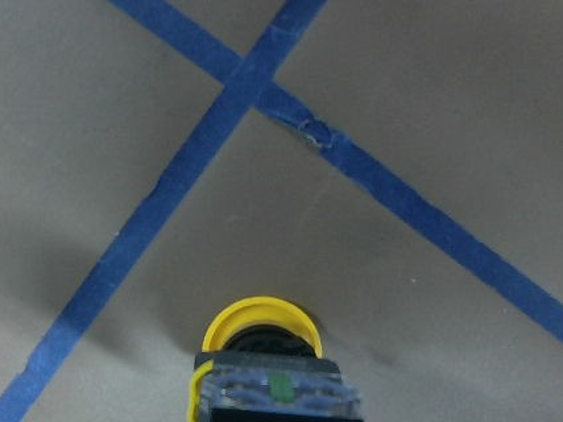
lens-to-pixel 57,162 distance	0.188 m
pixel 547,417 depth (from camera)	0.214 m
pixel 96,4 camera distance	0.183 m
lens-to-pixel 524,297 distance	0.208 m
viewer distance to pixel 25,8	0.181 m
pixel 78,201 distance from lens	0.190 m
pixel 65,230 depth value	0.191 m
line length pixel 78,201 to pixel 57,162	0.014 m
